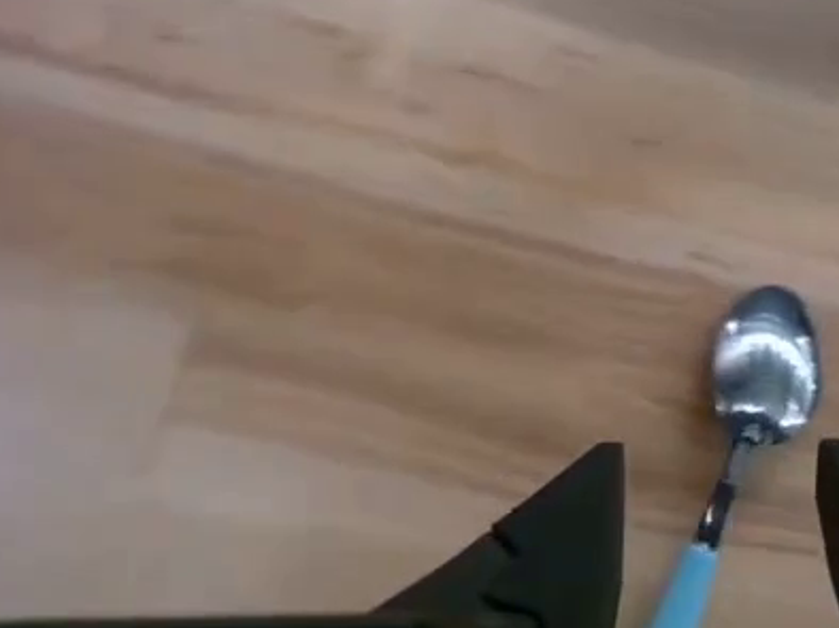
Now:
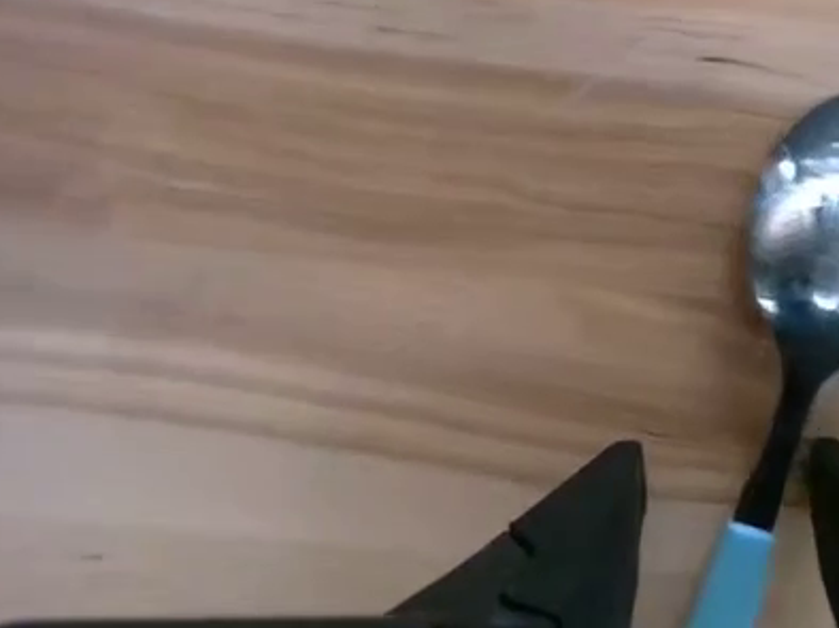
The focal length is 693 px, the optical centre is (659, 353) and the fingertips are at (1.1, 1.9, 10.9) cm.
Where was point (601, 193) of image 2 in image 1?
[622, 329]
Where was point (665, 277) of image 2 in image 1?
[654, 384]
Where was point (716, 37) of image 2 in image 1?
[697, 244]
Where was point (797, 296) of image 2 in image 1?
[737, 404]
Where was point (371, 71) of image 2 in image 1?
[492, 236]
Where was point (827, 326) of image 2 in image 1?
[755, 424]
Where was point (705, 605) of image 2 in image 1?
[665, 610]
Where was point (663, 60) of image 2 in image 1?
[665, 254]
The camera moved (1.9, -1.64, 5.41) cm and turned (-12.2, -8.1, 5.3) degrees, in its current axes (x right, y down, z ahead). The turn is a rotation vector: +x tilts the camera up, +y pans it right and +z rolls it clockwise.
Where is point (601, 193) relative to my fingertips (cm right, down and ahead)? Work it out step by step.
Match in image 1: (622, 329)
Lens distortion: small
Without the rotation = (622, 329) rotated by (12.2, 8.1, -5.3) degrees = (712, 177)
Disparity in x = 712 - 601 = 111 px
Pixels from centre = 712 - 659 = 53 px
Depth = (focal length * move right - pixels from centre * move ahead) / disparity = (693 * 1.9 - 53 * 5.41) / 111 = (1316.7 - 286.73) / 111 = 1029.97 / 111 = 9.3 cm
Right of the camera = (x - centre x) * depth / focal length = (601 - 659) * 9.3 / 693 = -0.8 cm
Down from the camera = (y - centre y) * depth / focal length = (193 - 353) * 9.3 / 693 = -2.1 cm
Offset = (right, down, depth) - fingertips = (-0.8, -2.1, 9.3) - (1.1, 1.9, 10.9) = (-1.9, -4.0, -1.6) cm
Is that point where the fingertips would close? no
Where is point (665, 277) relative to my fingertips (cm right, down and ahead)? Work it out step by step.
Match in image 1: (654, 384)
Lens distortion: small
Without the rotation = (654, 384) rotated by (12.2, 8.1, -5.3) degrees = (749, 231)
Disparity in x = 749 - 665 = 84 px
Pixels from centre = 749 - 659 = 90 px
Depth = (focal length * move right - pixels from centre * move ahead) / disparity = (693 * 1.9 - 90 * 5.41) / 84 = (1316.7 - 486.9) / 84 = 829.8 / 84 = 9.9 cm
Right of the camera = (x - centre x) * depth / focal length = (665 - 659) * 9.9 / 693 = 0.1 cm
Down from the camera = (y - centre y) * depth / focal length = (277 - 353) * 9.9 / 693 = -1.1 cm
Offset = (right, down, depth) - fingertips = (0.1, -1.1, 9.9) - (1.1, 1.9, 10.9) = (-1.0, -3.0, -1.0) cm
Is that point where the fingertips would close? no
